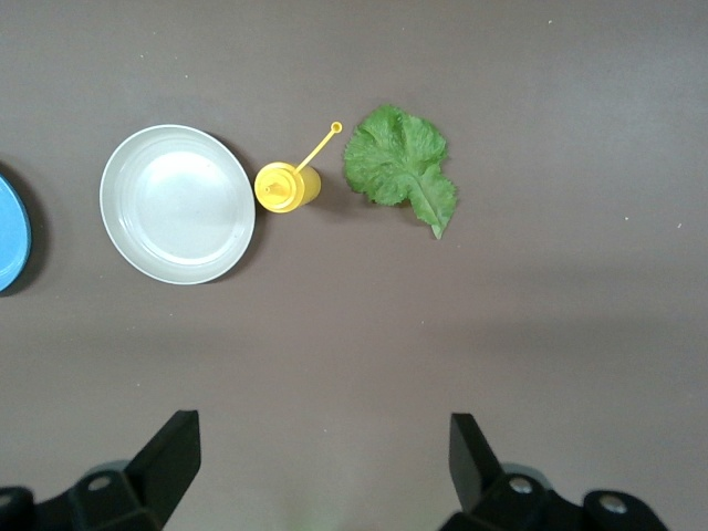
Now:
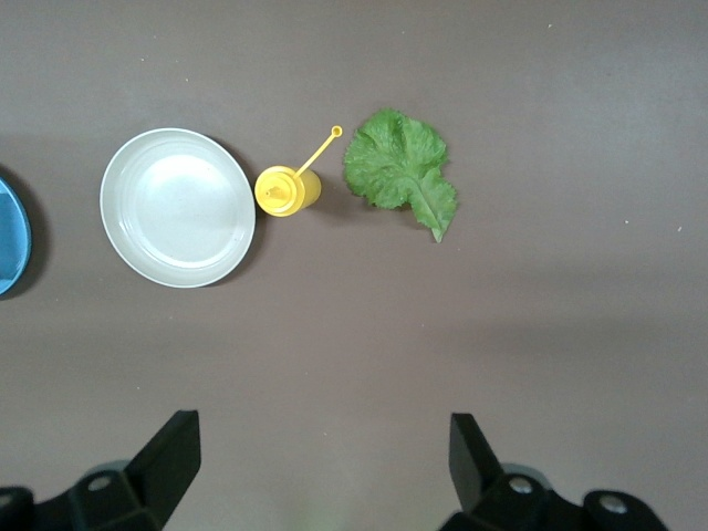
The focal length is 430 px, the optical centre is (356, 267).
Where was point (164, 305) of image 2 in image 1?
[164, 302]
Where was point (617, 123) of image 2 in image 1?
[617, 119]
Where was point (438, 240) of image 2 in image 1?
[438, 237]
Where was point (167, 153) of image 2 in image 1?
[167, 149]
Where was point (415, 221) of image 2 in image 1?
[415, 218]
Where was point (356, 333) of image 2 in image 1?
[356, 330]
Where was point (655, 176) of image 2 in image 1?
[655, 172]
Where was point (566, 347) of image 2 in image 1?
[566, 344]
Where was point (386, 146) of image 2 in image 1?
[386, 143]
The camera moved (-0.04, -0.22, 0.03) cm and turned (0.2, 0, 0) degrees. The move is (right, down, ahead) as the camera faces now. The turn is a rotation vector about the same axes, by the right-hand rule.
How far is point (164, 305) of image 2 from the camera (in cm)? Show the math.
Same point in image 1: (164, 302)
Lens distortion: small
With the camera's turn undone = (164, 302) rotated by (-0.2, 0, 0) degrees = (164, 304)
Parallax in y = 304 - 305 = -1 px, too small to triangulate
Depth: about 58.7 cm
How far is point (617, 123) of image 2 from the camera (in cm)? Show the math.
Same point in image 1: (617, 119)
Lens distortion: small
With the camera's turn undone = (617, 119) rotated by (-0.2, 0, 0) degrees = (617, 121)
Parallax in y = 121 - 123 = -2 px, too small to triangulate
Depth: about 49.7 cm
